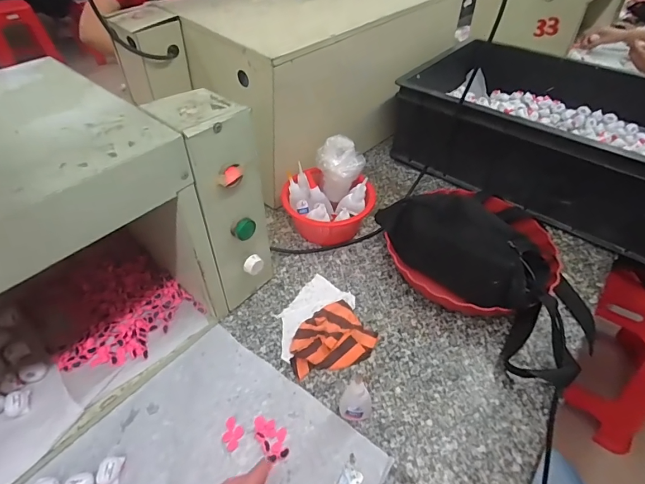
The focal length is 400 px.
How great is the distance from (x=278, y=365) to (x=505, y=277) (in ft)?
1.03

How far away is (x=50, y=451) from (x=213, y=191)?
1.041 ft

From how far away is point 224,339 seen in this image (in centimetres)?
54.5

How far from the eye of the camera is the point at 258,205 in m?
0.50

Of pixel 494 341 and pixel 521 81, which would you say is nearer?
pixel 494 341

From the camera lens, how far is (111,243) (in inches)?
22.89

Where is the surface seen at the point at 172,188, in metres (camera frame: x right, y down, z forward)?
(-0.146, -0.054, 0.388)

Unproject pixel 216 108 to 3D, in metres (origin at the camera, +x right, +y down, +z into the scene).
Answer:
(-0.111, -0.141, 0.409)

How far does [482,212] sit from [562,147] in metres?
0.17

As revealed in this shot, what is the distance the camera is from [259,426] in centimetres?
46.9

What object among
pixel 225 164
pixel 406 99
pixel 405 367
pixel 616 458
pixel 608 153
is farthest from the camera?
pixel 616 458

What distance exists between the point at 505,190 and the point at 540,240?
16.1 cm

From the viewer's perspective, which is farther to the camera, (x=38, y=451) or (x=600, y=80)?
(x=600, y=80)

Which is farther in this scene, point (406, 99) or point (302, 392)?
point (406, 99)

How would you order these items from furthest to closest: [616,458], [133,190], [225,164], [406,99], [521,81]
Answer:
[616,458] → [521,81] → [406,99] → [225,164] → [133,190]

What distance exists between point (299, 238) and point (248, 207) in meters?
0.20

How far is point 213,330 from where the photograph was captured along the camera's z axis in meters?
0.55

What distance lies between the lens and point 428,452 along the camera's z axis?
0.45 metres

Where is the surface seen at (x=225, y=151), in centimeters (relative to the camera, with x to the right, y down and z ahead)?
(-10.2, -9.6, 41.3)

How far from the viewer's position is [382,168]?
0.82 meters

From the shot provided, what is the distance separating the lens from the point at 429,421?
47.7 cm

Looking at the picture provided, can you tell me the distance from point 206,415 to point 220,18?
56.3cm

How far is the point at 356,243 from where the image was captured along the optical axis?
26.49 inches
